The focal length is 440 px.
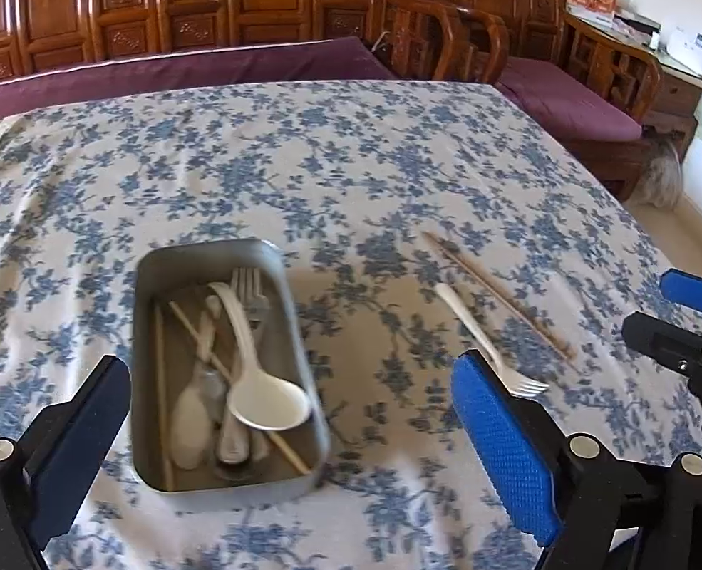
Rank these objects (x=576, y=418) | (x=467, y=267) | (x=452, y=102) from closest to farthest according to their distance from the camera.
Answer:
1. (x=576, y=418)
2. (x=467, y=267)
3. (x=452, y=102)

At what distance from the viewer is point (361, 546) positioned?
0.853 feet

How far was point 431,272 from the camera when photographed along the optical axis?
1.453ft

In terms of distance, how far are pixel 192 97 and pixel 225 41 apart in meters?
0.692

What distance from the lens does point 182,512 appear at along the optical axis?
0.255 meters

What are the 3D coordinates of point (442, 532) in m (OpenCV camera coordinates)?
(0.069, 0.176, 0.271)

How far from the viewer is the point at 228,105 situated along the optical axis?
64.7 centimetres

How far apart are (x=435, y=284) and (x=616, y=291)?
23.8 centimetres

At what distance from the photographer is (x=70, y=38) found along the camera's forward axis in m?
1.001

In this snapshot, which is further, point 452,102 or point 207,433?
point 452,102

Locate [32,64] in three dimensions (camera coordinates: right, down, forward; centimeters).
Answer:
(-101.5, -69.8, 100.1)

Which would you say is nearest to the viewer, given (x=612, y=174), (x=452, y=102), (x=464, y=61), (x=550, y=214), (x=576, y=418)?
(x=576, y=418)

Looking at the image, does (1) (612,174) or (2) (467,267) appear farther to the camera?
(1) (612,174)

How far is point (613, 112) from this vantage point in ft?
3.707

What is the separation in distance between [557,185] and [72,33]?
139.1cm

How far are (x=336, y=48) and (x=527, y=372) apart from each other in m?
1.148

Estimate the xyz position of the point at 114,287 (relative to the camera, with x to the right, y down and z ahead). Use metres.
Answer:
(-0.224, 0.006, 0.376)

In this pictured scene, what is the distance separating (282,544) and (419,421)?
13.9 cm

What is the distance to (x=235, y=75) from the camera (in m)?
0.997

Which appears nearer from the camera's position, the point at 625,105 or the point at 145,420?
the point at 145,420

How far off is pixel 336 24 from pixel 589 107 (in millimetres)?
846

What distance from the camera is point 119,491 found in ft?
0.834

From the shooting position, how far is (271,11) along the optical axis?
1.157 m
